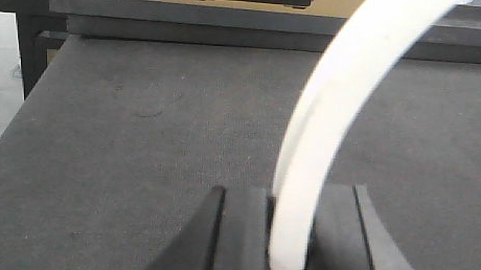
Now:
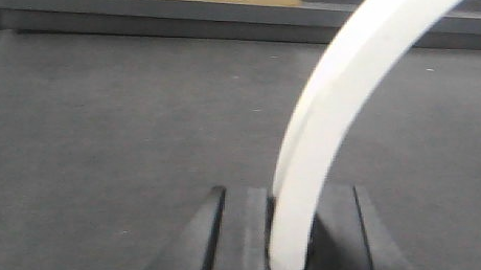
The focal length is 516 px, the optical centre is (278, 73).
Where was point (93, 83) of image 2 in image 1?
[159, 92]
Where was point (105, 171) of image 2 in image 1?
[175, 187]
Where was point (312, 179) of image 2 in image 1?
moved
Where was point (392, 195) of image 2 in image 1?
[476, 227]
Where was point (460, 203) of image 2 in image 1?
out of view
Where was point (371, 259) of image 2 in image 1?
on the gripper
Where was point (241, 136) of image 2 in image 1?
hidden
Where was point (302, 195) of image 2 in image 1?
moved
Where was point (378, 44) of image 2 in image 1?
moved
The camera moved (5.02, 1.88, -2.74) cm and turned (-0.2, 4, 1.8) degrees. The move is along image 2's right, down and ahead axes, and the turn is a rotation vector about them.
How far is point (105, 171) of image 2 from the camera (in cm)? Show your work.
In image 1: (175, 187)
Lens distortion: small
With the camera's turn undone = (175, 187) rotated by (0.2, -4, -1.8) degrees = (141, 191)
Disparity in x = 141 - 105 = 36 px
Pixels from centre = 141 - 278 = -137 px
Depth = (focal length * move right - pixels from centre * move ahead) / disparity = (516 * 5.02 - (-137) * (-2.74)) / 36 = (2590.32 - 375.38) / 36 = 2214.94 / 36 = 61.5 cm
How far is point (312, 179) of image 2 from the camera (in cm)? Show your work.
In image 1: it moved, so can't triangulate
Estimated depth ~ 9.3 cm
